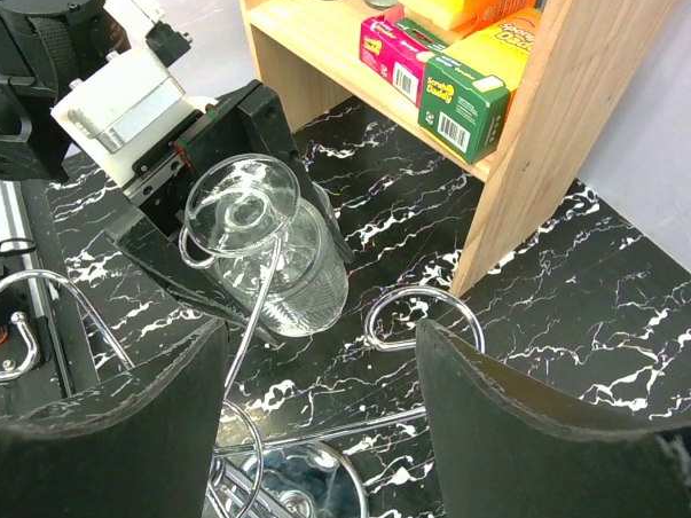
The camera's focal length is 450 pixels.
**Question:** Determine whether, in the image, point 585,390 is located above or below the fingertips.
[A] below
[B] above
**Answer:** [A] below

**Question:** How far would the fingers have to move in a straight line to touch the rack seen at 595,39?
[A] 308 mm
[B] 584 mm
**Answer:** [A] 308 mm

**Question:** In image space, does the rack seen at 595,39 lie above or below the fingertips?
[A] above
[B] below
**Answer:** [A] above

